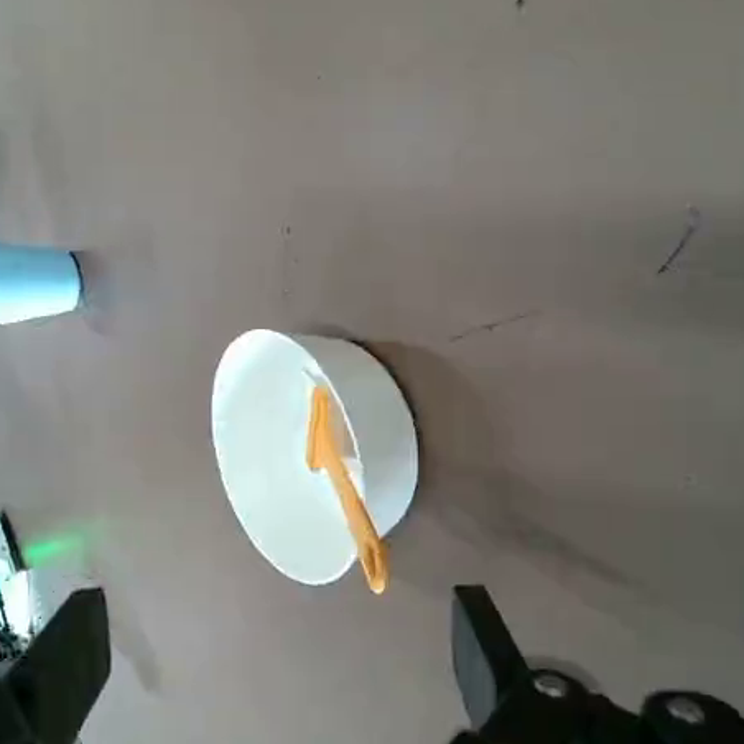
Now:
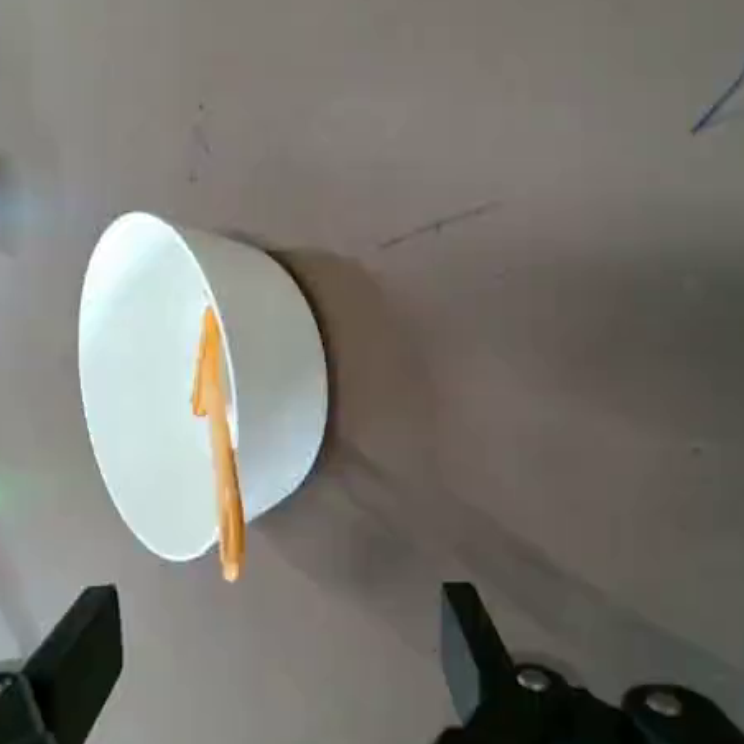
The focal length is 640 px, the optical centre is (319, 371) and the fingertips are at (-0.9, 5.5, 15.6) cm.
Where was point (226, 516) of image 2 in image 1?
[368, 549]
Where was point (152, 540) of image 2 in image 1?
[291, 570]
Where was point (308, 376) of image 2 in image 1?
[402, 438]
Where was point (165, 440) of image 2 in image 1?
[287, 491]
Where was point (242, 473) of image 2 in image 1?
[368, 516]
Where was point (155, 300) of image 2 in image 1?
[269, 385]
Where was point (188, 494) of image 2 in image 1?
[313, 532]
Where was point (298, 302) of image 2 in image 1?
[388, 381]
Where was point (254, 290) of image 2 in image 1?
[359, 378]
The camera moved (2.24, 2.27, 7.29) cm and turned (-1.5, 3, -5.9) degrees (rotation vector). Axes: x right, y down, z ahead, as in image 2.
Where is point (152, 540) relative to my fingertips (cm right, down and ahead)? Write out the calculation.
Same point in image 1: (291, 570)
Lens distortion: small
Corrected for the turn = (291, 570) rotated by (1.5, -3, 5.9) degrees = (238, 547)
Parallax in x = 238 - 152 = 86 px
Pixels from centre = 238 - 319 = -81 px
Depth = (focal length * move right - pixels from centre * move ahead) / parallax = (640 * 2.24 - (-81) * 7.29) / 86 = (1433.6 - (-590.49)) / 86 = 2024.09 / 86 = 23.5 cm
Right of the camera = (x - centre x) * depth / focal length = (152 - 319) * 23.5 / 640 = -6.1 cm
Down from the camera = (y - centre y) * depth / focal length = (540 - 371) * 23.5 / 640 = 6.2 cm
Offset = (right, down, depth) - fingertips = (-6.1, 6.2, 23.5) - (-0.9, 5.5, 15.6) = (-5.2, 0.7, 7.9) cm
If I closed now, would that point be between the fingertips? no
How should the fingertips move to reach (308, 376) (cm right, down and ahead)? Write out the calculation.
Same point in image 1: (402, 438)
Lens distortion: small
Corrected for the turn = (402, 438) rotated by (1.5, -3, 5.9) degrees = (362, 427)
Parallax in x = 362 - 308 = 54 px
Pixels from centre = 362 - 319 = 43 px
Depth = (focal length * move right - pixels from centre * move ahead) / parallax = (640 * 2.24 - 43 * 7.29) / 54 = (1433.6 - 313.47) / 54 = 1120.13 / 54 = 20.7 cm
Right of the camera = (x - centre x) * depth / focal length = (308 - 319) * 20.7 / 640 = -0.4 cm
Down from the camera = (y - centre y) * depth / focal length = (376 - 371) * 20.7 / 640 = 0.2 cm
Offset = (right, down, depth) - fingertips = (-0.4, 0.2, 20.7) - (-0.9, 5.5, 15.6) = (0.5, -5.3, 5.1) cm
If I closed now, would that point be between the fingertips? no
